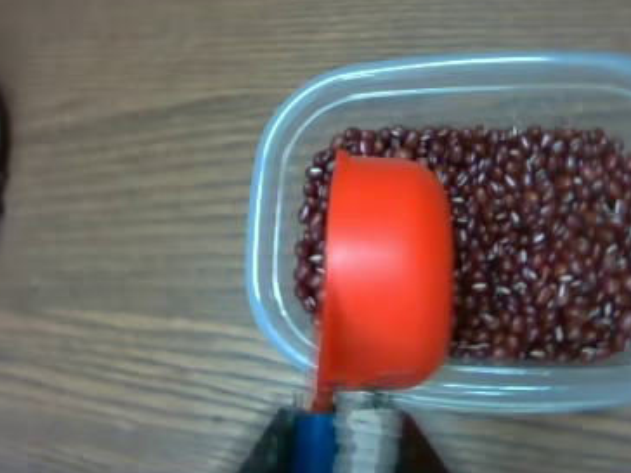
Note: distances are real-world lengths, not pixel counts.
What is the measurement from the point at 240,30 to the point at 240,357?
17.4cm

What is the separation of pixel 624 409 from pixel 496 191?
10.5 cm

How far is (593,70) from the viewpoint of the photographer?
0.18 m

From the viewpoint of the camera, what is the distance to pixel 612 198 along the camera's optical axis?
20.3 cm

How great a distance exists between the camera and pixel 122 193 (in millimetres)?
309

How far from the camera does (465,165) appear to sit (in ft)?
0.73

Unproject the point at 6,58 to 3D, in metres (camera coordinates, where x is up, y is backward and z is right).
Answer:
(0.108, -0.350, -0.185)

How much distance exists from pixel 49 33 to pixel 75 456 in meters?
0.24

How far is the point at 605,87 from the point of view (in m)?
0.18

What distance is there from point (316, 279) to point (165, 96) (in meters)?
0.16

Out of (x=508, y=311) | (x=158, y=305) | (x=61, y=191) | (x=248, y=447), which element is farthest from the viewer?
(x=61, y=191)

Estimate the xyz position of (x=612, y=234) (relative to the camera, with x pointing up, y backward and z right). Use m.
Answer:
(0.001, -0.200, 0.110)

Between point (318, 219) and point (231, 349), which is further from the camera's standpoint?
point (231, 349)

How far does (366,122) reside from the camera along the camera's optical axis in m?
0.22

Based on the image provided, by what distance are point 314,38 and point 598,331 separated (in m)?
0.20

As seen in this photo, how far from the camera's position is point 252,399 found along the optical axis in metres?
0.27

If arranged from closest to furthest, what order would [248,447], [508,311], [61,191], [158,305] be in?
[508,311]
[248,447]
[158,305]
[61,191]

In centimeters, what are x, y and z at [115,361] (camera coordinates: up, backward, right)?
(-6.3, -29.1, -10.0)

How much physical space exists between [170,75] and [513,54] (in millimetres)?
196

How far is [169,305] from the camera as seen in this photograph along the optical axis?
28.8 centimetres

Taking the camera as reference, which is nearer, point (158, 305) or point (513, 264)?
point (513, 264)

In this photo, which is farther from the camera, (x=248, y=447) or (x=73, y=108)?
(x=73, y=108)

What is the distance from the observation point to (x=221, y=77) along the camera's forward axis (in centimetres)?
30.6
